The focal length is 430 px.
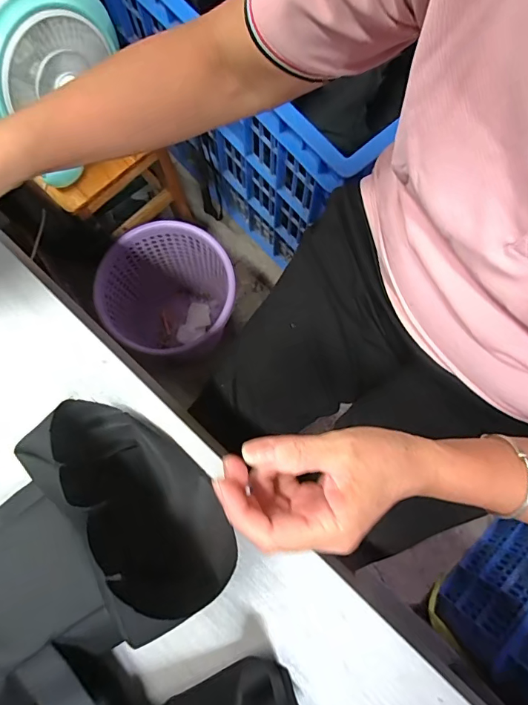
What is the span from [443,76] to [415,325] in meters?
0.22

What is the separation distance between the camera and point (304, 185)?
70.2cm

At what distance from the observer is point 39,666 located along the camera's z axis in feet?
0.89

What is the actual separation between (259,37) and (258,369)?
300 millimetres

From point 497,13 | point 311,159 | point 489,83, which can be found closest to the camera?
point 497,13

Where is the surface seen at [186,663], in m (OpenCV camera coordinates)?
(-0.057, 0.230, 0.321)

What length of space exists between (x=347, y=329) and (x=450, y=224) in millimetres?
183

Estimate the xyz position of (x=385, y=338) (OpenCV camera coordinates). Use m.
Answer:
(0.127, -0.015, 0.451)

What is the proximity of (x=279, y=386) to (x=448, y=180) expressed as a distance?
27.4 cm

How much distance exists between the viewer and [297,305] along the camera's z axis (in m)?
0.48

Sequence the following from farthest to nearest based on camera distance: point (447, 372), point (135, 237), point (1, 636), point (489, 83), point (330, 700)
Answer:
point (135, 237)
point (447, 372)
point (330, 700)
point (1, 636)
point (489, 83)

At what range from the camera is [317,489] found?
0.29m

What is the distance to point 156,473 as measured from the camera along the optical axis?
1.100 feet

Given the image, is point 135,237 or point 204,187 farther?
point 204,187

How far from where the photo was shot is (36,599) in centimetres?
27.8

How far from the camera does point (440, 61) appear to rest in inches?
9.01

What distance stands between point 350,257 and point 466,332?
15.5cm

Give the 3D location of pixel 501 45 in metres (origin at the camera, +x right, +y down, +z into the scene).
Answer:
(0.114, -0.148, 0.209)

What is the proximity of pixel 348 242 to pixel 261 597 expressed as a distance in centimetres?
35.2

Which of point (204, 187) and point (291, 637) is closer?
point (291, 637)

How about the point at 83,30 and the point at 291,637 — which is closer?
the point at 291,637

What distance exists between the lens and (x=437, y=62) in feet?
0.76

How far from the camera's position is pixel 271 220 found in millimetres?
913
